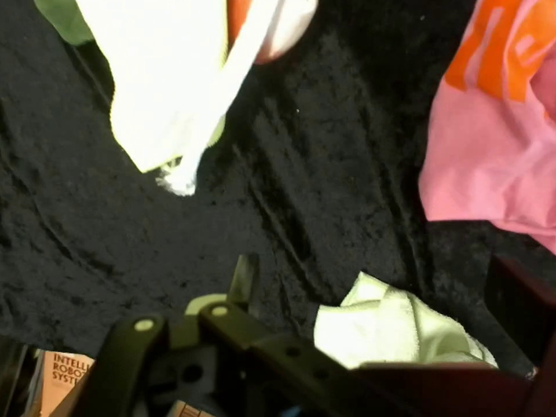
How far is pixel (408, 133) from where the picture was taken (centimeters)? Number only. 30.3
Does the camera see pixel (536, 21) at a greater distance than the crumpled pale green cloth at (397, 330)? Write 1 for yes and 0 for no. 0
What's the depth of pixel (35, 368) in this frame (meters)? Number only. 1.651
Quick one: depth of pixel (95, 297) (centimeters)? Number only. 41.8
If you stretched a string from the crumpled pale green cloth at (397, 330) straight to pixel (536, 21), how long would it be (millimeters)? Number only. 226
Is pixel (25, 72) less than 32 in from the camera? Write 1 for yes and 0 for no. 1
